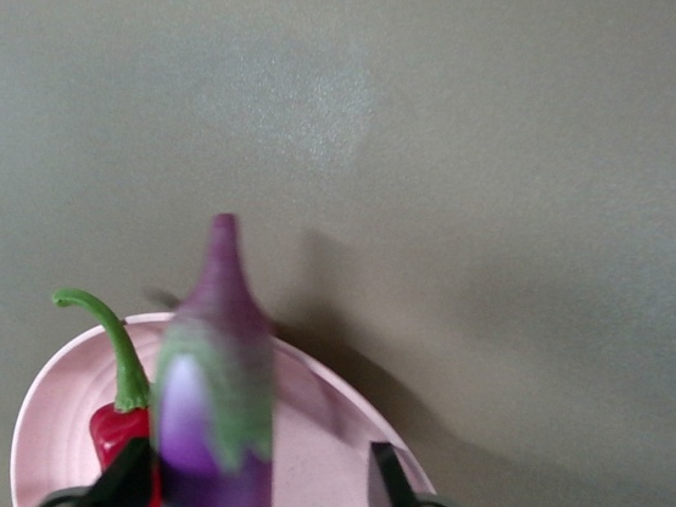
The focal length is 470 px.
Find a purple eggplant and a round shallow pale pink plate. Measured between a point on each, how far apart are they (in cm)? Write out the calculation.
Purple eggplant: at (214, 384), depth ≈ 13.2 cm
Round shallow pale pink plate: at (328, 425), depth ≈ 17.7 cm
Gap across the image ≈ 4.3 cm
Depth gap = 17.7 − 13.2 = 4.5 cm
Straight-line distance = √(gap across the image² + depth gap²) = √(4.3² + 4.5²) = 6.2 cm
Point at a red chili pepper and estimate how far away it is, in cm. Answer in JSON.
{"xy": [119, 421], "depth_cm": 17.0}
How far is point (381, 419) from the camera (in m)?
0.147
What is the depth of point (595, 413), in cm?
15.1
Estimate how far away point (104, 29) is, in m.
0.185
